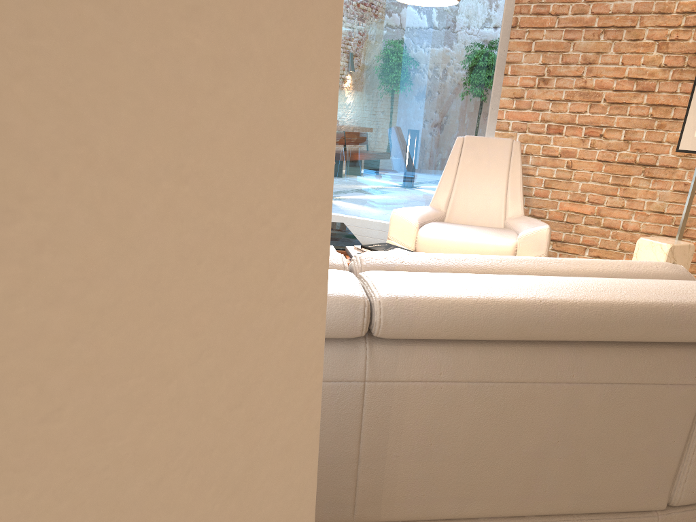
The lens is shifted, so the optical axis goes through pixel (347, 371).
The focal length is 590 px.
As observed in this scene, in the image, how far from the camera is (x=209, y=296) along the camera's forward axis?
536mm

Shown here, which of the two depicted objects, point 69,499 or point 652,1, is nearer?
point 69,499

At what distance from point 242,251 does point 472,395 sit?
789 millimetres

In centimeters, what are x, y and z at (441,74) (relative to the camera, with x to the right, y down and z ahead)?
(73, -231, 462)

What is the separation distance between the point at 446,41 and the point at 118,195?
483 cm

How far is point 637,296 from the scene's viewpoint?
49.1 inches

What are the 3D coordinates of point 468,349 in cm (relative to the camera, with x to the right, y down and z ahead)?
(25, -4, 122)

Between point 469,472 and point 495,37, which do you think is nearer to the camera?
point 469,472

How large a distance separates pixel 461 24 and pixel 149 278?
15.8ft

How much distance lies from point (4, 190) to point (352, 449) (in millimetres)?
959

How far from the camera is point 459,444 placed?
50.7 inches

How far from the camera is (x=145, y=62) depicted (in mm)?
418

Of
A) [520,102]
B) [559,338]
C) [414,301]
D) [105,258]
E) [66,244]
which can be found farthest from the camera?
[520,102]

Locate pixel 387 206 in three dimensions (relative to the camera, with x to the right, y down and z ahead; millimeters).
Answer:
(343, -1442, 5195)

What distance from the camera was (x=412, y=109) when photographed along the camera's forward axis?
4.82 metres

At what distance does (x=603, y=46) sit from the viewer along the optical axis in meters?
3.93

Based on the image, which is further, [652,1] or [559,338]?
[652,1]

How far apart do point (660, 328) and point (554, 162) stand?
11.4ft

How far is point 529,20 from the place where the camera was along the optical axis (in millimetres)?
4107

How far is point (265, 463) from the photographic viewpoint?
69 cm

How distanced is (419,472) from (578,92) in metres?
3.80

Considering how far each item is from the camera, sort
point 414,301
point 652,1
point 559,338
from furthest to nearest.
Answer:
point 652,1 > point 559,338 > point 414,301

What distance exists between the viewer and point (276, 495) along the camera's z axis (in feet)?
2.40
